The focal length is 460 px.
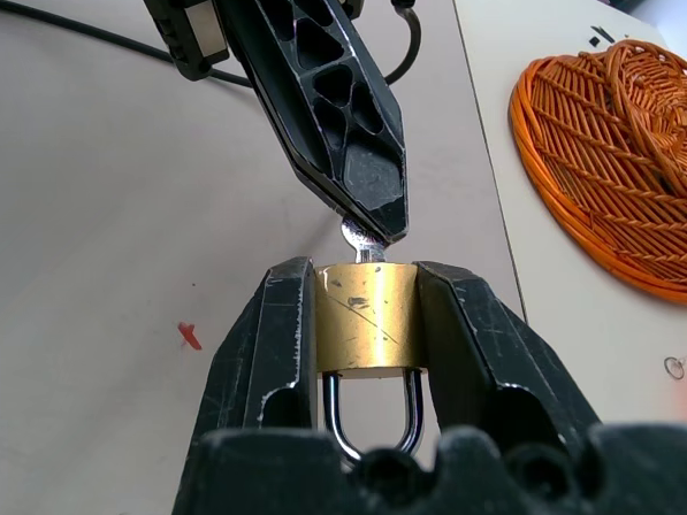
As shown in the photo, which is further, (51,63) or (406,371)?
(51,63)

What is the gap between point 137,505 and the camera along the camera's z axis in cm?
17.4

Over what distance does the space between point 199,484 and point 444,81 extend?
413mm

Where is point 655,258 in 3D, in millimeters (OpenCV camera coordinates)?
(242, 0, 354)

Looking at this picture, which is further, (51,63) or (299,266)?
(51,63)

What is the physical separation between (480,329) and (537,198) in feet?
1.114

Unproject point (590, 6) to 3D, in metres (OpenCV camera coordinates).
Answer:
(0.357, -0.363, 0.652)

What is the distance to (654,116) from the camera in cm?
37.6

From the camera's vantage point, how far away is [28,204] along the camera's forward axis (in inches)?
8.13

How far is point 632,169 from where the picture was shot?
354 mm

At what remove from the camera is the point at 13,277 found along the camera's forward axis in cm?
19.0

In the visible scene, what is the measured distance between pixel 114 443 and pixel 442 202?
249 millimetres

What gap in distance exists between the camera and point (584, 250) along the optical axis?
369 mm

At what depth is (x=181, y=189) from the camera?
0.244m

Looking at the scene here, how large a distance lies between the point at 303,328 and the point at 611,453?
1.77 inches

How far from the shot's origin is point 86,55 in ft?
0.844

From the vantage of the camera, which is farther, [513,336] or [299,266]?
[299,266]

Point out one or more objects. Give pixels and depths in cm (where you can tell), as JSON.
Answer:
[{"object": "brass padlock", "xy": [367, 319], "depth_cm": 9.8}, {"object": "small silver key", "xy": [365, 237], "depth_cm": 11.2}, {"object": "shackle", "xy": [369, 413]}]
